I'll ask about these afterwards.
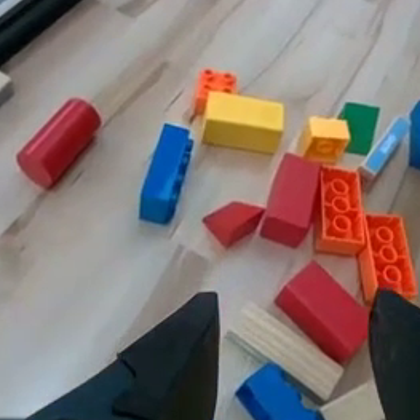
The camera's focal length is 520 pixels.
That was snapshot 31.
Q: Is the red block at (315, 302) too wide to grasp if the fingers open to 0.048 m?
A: no
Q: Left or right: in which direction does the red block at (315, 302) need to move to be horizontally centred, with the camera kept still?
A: left
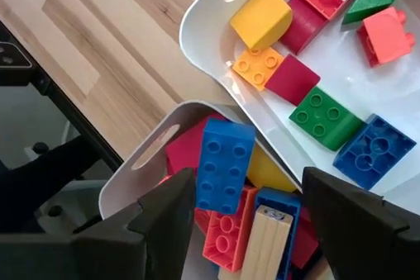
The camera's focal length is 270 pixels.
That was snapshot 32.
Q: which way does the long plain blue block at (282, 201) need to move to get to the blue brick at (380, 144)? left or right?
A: right
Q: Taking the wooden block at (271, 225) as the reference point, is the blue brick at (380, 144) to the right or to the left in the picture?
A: right
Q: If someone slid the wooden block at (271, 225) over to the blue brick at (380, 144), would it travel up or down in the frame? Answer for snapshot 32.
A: up
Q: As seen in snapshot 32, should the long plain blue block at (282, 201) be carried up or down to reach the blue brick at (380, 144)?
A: up
